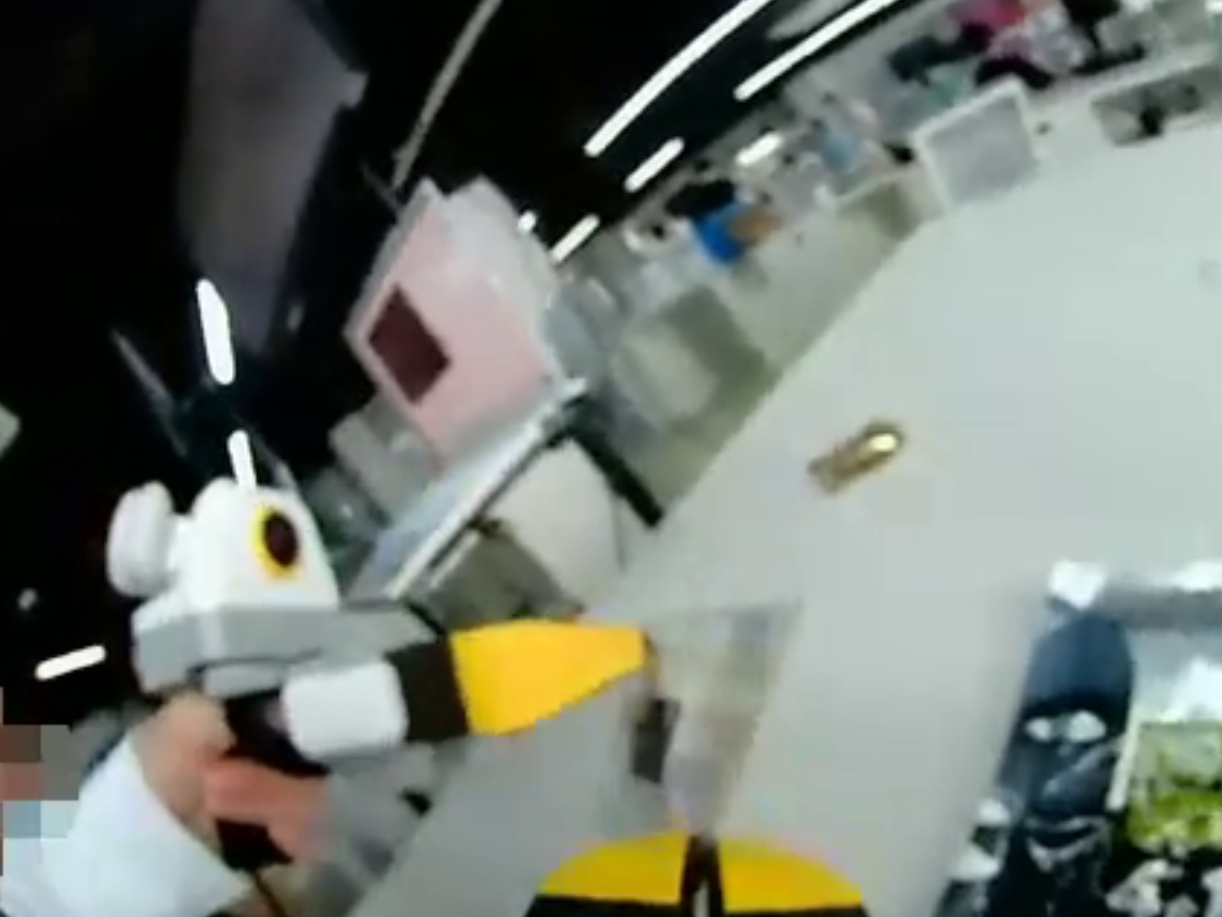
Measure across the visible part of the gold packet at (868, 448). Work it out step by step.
Physical span ≈ 6.8 cm
Edges: (815, 485), (900, 428)
Span in pixels = √((900 - 815)² + (485 - 428)²) = 102 px
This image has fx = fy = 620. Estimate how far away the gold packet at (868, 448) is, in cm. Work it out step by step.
Depth = focal length · physical span / span in pixels = 620 · 6.8 / 102 = 41.3 cm
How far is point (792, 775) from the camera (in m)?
0.224
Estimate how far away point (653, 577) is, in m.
0.457
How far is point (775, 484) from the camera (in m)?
0.444
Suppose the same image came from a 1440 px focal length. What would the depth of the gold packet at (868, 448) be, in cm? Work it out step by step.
Depth = focal length · physical span / span in pixels = 1440 · 6.8 / 102 = 96.0 cm
